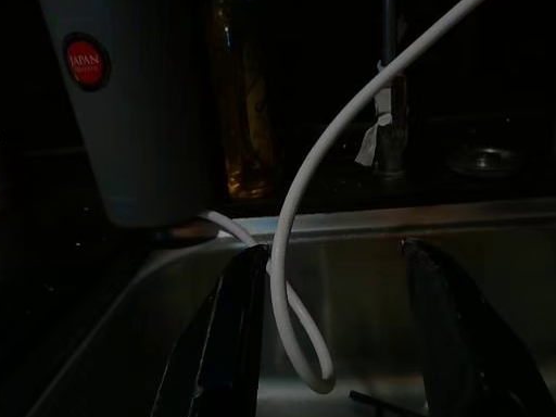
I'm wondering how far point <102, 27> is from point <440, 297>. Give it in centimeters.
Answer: 35.7cm
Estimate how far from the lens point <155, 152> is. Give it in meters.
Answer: 0.397m
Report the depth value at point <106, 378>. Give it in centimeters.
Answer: 33.9cm
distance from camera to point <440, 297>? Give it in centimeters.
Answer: 8.4cm
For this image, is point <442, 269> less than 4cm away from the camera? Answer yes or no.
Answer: no
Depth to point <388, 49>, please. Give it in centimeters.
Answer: 40.2cm
